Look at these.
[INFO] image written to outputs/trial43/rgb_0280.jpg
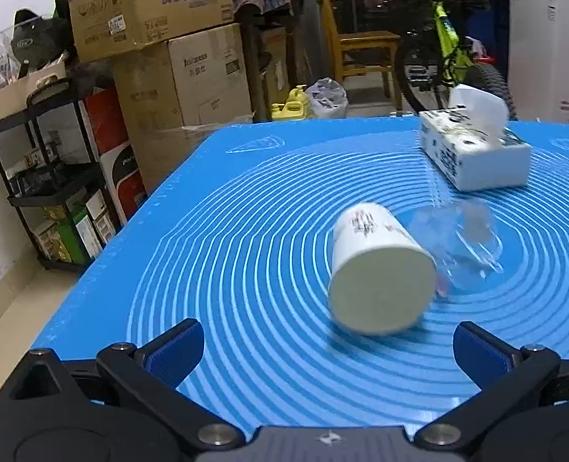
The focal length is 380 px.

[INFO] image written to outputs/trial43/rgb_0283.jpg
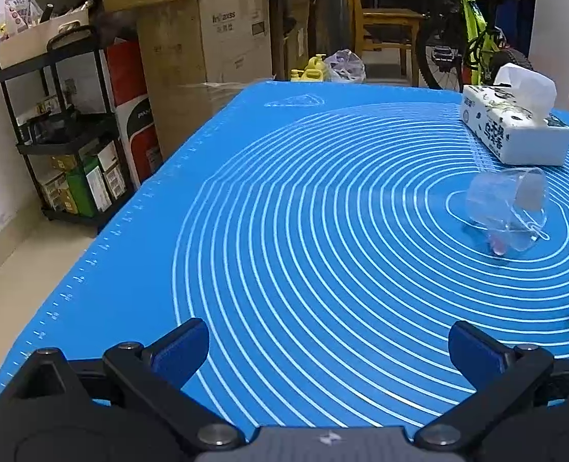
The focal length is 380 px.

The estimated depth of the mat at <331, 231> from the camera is 293 millimeters.
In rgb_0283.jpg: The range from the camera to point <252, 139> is 440 millimeters.
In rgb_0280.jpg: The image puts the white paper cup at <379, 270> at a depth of 215 millimeters.
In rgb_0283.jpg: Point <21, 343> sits 220 millimeters from the camera.
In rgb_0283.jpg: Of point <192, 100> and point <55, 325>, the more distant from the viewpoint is point <192, 100>.
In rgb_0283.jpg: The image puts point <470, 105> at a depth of 417 millimeters.
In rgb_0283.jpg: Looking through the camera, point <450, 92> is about 544 millimeters away.
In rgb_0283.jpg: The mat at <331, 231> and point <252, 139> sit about 197 millimeters from each other.
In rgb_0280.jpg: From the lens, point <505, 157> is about 341 millimeters away.
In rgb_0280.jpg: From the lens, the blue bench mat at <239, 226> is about 377 millimeters away.
